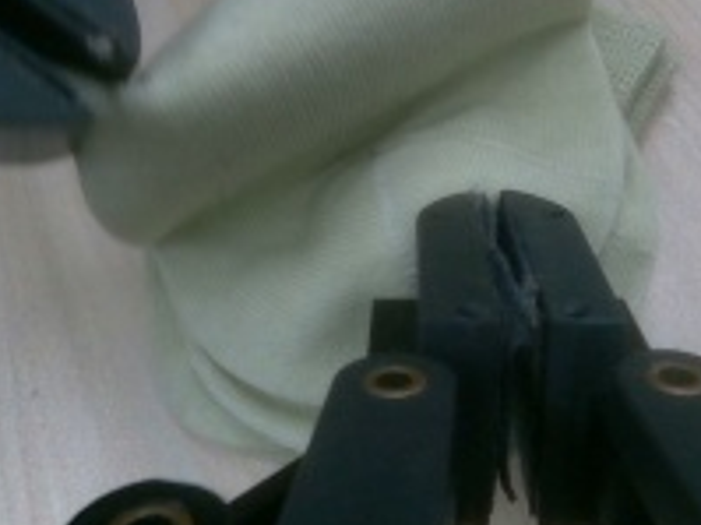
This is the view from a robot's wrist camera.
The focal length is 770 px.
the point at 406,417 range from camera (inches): 2.5
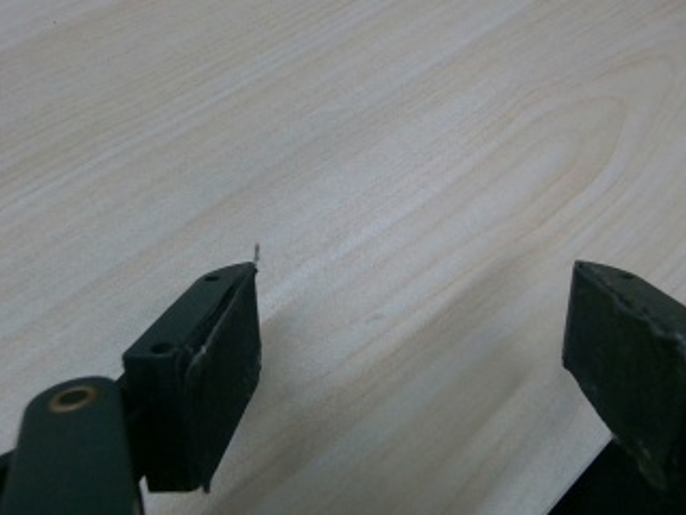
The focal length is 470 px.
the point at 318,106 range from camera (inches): 5.6
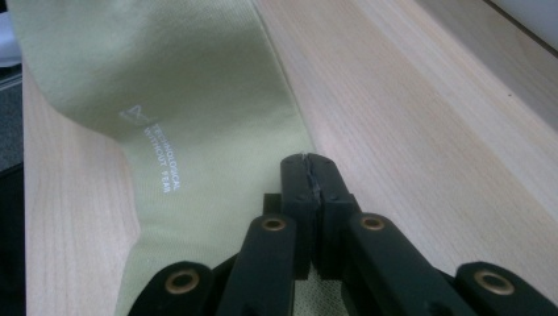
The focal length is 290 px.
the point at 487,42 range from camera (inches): 5.7
